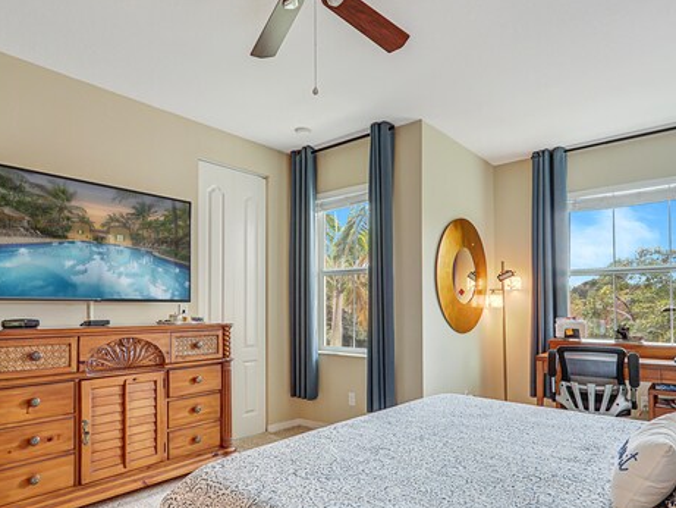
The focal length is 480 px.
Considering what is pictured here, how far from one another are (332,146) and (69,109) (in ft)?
7.44

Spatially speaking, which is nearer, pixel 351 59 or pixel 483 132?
pixel 351 59

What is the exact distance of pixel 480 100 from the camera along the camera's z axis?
3663mm

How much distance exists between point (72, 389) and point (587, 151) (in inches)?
184

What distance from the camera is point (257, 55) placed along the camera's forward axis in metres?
2.31

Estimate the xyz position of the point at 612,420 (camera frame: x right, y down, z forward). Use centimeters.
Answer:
(133, 81, 233)

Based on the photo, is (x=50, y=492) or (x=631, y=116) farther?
(x=631, y=116)

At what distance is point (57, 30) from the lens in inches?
105

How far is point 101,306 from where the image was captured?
325 cm

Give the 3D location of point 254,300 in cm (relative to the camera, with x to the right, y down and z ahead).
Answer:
(-78, 44, 443)

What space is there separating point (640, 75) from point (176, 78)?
307 cm

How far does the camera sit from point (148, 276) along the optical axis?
3466 mm

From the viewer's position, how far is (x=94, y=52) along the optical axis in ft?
9.53

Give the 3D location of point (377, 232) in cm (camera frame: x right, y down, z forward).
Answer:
(34, -18, 412)

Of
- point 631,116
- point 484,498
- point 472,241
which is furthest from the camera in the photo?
point 472,241

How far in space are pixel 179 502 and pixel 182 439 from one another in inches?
72.6

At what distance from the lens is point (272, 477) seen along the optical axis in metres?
1.51

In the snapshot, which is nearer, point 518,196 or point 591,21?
point 591,21

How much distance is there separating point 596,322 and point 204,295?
3.61 m

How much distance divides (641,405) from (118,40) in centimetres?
455

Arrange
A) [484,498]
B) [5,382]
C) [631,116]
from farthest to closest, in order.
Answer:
[631,116], [5,382], [484,498]

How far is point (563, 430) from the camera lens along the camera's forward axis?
214 centimetres

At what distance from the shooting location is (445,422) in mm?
2276
